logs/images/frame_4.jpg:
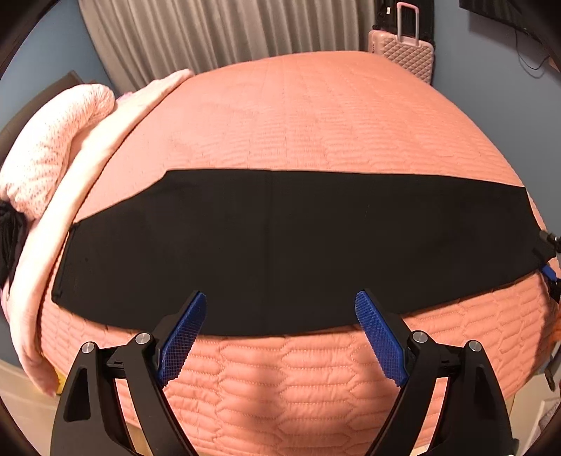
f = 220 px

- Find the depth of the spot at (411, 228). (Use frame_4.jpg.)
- 18.4cm
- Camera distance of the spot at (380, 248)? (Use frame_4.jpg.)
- 18.1cm
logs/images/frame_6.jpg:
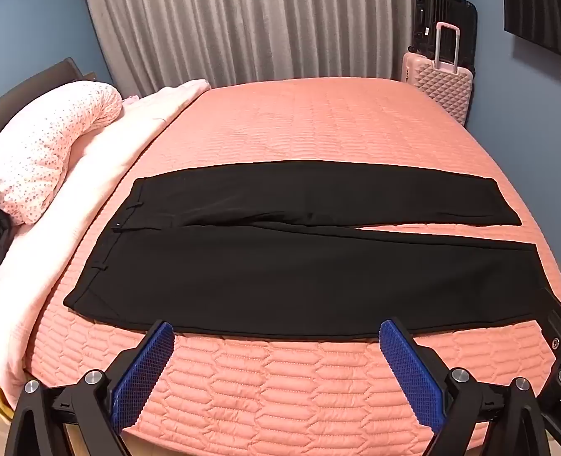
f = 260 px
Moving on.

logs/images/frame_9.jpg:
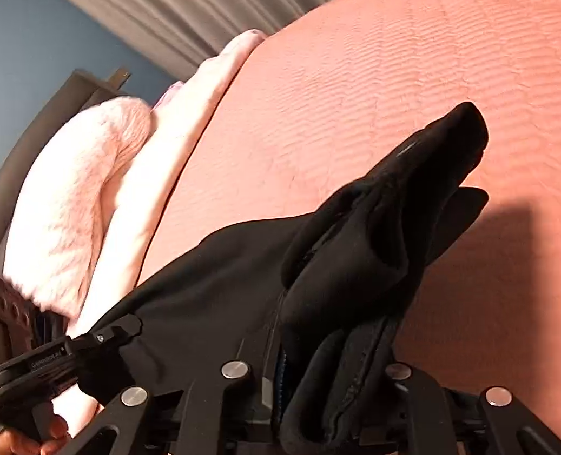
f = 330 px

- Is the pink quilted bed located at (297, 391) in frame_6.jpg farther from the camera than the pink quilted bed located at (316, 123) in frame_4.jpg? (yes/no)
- No
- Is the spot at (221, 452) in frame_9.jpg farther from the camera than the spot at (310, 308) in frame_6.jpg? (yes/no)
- No
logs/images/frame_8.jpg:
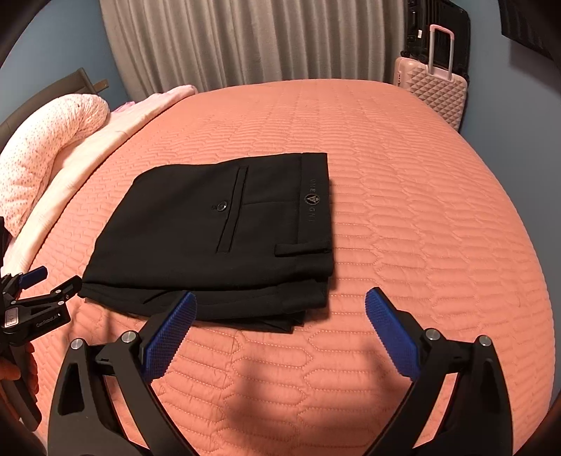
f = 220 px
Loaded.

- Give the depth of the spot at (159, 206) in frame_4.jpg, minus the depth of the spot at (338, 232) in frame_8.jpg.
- 5.4cm
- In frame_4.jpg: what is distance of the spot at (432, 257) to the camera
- 16.5cm
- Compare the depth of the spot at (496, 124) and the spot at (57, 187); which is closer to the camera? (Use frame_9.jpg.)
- The spot at (496, 124)
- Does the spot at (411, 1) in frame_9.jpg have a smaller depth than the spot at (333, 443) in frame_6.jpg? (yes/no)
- No
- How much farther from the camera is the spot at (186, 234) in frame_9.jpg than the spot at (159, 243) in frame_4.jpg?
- 32.0cm
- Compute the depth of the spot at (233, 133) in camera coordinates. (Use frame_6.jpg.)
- 69.9cm
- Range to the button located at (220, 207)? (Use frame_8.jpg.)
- 23.5cm
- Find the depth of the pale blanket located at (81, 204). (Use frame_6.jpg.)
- 49.6cm
